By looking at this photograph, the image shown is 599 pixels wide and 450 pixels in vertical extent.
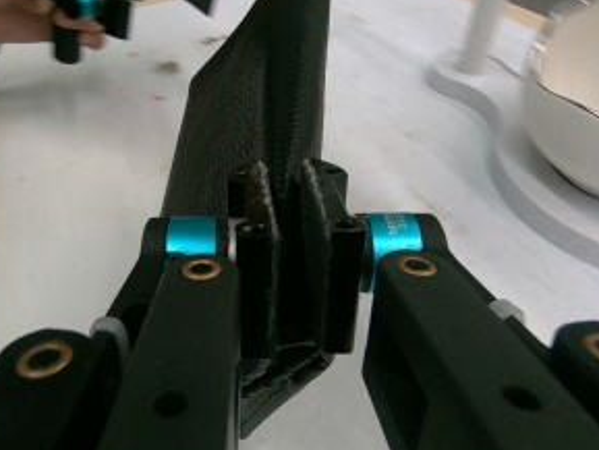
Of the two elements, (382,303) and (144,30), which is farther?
(144,30)

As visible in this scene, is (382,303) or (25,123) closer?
(382,303)

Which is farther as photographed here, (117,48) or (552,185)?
(117,48)

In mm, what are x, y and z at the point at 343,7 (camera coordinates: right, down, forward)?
(49, -252, 529)

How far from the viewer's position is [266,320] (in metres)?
0.090

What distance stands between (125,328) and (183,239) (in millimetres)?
23

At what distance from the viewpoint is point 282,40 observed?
0.153 metres

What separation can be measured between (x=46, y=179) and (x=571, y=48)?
0.345 metres

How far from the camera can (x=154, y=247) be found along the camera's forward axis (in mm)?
89

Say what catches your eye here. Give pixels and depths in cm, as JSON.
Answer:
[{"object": "pouch", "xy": [253, 108], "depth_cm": 14.8}]

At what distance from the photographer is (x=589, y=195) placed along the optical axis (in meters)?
0.277

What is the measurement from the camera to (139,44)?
0.463 meters

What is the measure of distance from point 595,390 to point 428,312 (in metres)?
0.021

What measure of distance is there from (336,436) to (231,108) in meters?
0.138

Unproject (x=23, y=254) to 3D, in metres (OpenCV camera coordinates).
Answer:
(-0.167, 0.018, 0.254)

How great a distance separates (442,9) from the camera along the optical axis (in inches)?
20.45

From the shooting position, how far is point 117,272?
0.806 ft

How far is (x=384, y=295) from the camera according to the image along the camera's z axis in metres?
0.078
